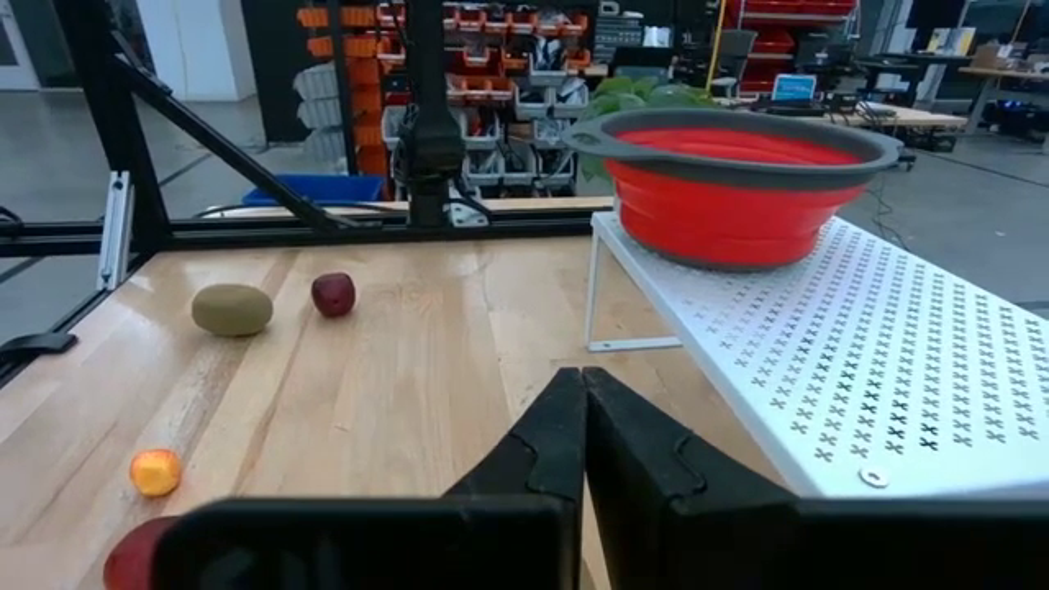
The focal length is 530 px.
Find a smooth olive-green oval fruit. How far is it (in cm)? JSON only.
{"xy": [231, 305], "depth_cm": 50.1}
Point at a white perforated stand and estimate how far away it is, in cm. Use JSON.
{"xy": [876, 366], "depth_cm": 26.2}
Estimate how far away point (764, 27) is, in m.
4.773
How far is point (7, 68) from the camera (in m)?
4.909
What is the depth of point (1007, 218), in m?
3.640
